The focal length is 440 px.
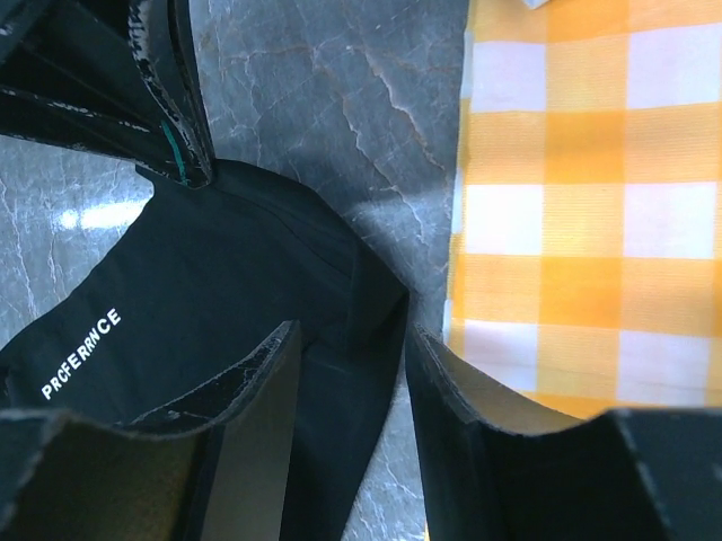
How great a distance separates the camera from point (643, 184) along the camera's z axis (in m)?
0.15

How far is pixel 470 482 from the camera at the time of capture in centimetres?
6.7

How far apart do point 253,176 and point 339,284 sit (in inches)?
2.28

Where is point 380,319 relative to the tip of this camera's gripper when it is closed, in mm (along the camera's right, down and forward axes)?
(11, -2, 28)

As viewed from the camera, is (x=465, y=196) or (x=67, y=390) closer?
(x=465, y=196)

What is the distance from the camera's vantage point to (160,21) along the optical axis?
0.339ft

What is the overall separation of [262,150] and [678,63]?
0.16m

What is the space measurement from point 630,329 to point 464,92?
10.3 centimetres

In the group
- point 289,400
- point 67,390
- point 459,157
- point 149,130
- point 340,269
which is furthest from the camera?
point 67,390

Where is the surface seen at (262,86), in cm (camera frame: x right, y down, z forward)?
(-4.4, -8.5, 20.2)

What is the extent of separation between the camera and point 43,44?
0.371 ft

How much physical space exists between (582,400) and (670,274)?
52mm

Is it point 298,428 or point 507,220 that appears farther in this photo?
point 298,428

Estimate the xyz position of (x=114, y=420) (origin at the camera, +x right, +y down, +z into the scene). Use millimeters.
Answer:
(-133, 82, 239)

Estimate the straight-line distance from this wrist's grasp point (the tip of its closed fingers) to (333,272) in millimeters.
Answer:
47

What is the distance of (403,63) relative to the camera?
0.585 ft

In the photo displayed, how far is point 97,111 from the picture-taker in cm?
13.2

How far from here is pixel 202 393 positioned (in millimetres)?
88

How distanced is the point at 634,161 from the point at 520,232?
4.3cm

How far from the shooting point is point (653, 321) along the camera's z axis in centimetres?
14.7

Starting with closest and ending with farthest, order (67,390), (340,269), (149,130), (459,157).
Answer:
(149,130) < (459,157) < (340,269) < (67,390)

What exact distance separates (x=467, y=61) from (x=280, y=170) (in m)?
0.09

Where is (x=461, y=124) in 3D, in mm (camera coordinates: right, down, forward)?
(39, -55, 165)

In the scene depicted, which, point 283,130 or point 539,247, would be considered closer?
point 539,247

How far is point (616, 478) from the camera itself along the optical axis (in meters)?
0.04

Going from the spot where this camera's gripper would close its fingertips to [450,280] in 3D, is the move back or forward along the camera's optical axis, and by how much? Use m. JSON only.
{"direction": "forward", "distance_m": 0.023}

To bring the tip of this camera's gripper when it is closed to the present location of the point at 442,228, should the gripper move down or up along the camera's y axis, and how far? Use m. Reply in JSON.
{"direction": "up", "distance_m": 0.038}
